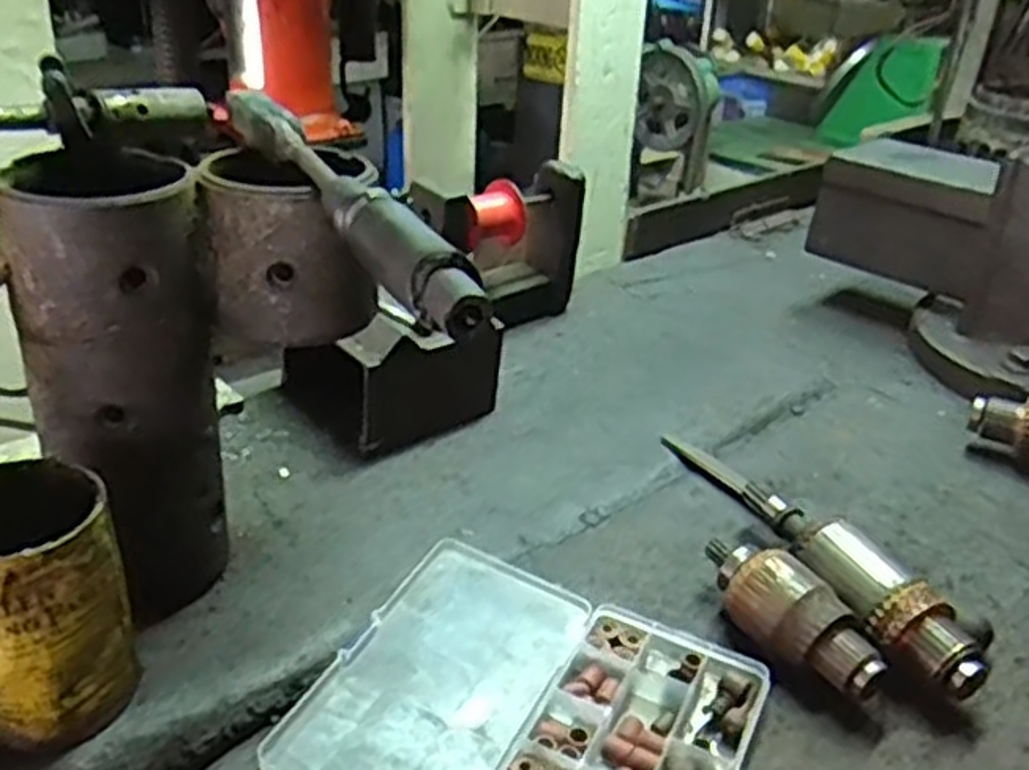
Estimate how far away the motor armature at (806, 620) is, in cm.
53.0
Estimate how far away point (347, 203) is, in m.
0.421
